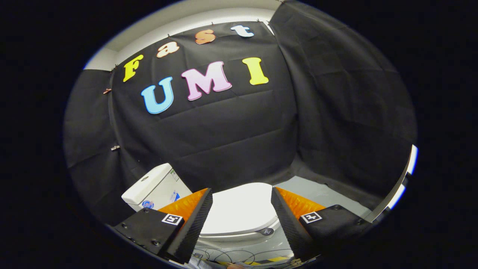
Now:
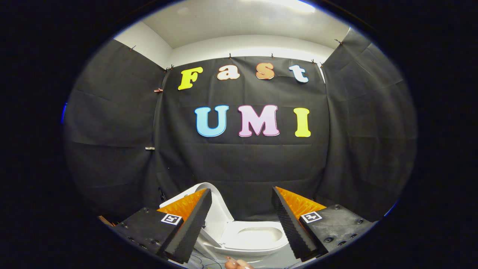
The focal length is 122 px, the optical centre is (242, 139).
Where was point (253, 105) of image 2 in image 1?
[197, 68]
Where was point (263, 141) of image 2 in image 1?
[216, 98]
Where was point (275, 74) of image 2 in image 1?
[216, 36]
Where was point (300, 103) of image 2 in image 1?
[248, 54]
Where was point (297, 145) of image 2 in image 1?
[257, 94]
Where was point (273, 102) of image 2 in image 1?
[218, 59]
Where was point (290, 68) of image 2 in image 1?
[232, 28]
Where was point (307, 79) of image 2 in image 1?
[252, 34]
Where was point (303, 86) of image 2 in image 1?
[249, 40]
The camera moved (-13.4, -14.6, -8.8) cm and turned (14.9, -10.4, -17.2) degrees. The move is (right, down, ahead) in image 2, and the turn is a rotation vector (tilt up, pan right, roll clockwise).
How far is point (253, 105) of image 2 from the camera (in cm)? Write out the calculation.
Match in image 1: (197, 68)
Lens distortion: too large to triangulate
Estimated depth ≈ 105.7 cm
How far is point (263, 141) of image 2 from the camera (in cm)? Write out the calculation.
Match in image 1: (216, 98)
Lens distortion: too large to triangulate
Estimated depth ≈ 99.0 cm
